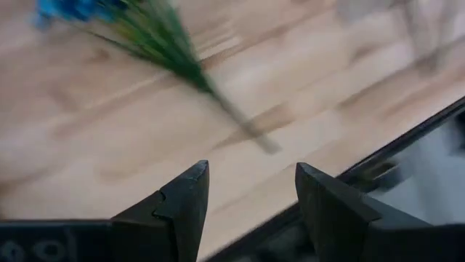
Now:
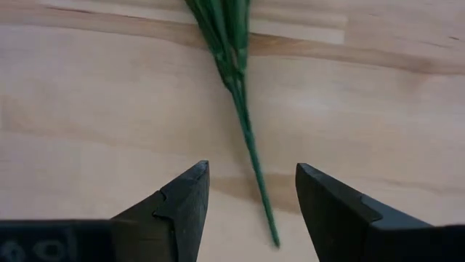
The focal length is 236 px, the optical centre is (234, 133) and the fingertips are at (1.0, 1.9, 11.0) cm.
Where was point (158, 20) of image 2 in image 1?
[153, 82]
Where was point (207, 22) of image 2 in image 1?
[176, 66]
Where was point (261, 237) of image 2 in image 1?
[264, 152]
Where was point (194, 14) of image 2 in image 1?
[169, 69]
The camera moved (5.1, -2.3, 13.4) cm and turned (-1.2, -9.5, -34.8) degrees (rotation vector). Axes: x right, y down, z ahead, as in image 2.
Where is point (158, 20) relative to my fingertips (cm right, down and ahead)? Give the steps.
Match in image 1: (153, 82)
Lens distortion: small
Without the rotation = (153, 82) rotated by (1.2, 9.5, 34.8) degrees = (235, 54)
Shift in x = 235 - 158 = 77 px
Pixels from centre = 235 - 234 = 1 px
Depth = (focal length × move right - pixels from centre × move ahead) / shift = (236 × 5.1 - 1 × 13.4) / 77 = (1203.6 - 13.4) / 77 = 1190.2 / 77 = 15.5 cm
Right of the camera = (x - centre x) × depth / focal length = (158 - 234) × 15.5 / 236 = -5.0 cm
Down from the camera = (y - centre y) × depth / focal length = (20 - 133) × 15.5 / 236 = -7.4 cm
From the fingertips = (right, down, depth) - fingertips = (-5.0, -7.4, 15.5) - (1.0, 1.9, 11.0) = (-6.0, -9.3, 4.5) cm
Would the fingertips close on that exact spot? no
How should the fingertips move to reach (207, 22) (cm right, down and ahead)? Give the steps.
Match in image 1: (176, 66)
Lens distortion: small
Without the rotation = (176, 66) rotated by (1.2, 9.5, 34.8) degrees = (263, 52)
Shift in x = 263 - 207 = 56 px
Pixels from centre = 263 - 234 = 29 px
Depth = (focal length × move right - pixels from centre × move ahead) / shift = (236 × 5.1 - 29 × 13.4) / 56 = (1203.6 - 388.6) / 56 = 815 / 56 = 14.6 cm
Right of the camera = (x - centre x) × depth / focal length = (207 - 234) × 14.6 / 236 = -1.7 cm
Down from the camera = (y - centre y) × depth / focal length = (22 - 133) × 14.6 / 236 = -6.9 cm
From the fingertips = (right, down, depth) - fingertips = (-1.7, -6.9, 14.6) - (1.0, 1.9, 11.0) = (-2.7, -8.8, 3.6) cm
Would the fingertips close on that exact spot? no
